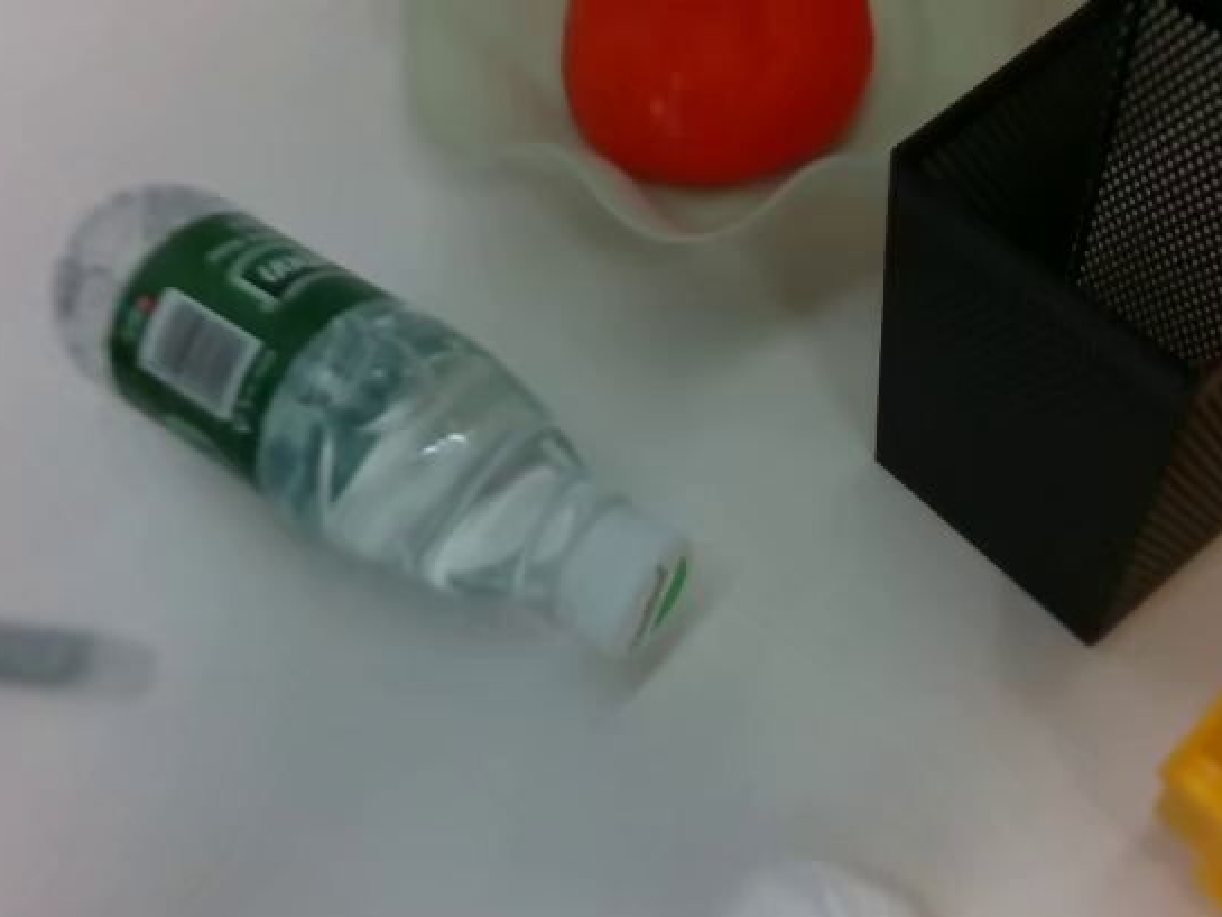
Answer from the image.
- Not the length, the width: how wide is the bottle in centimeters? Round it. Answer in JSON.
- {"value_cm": 6}
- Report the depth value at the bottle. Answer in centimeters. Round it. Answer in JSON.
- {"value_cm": 31}
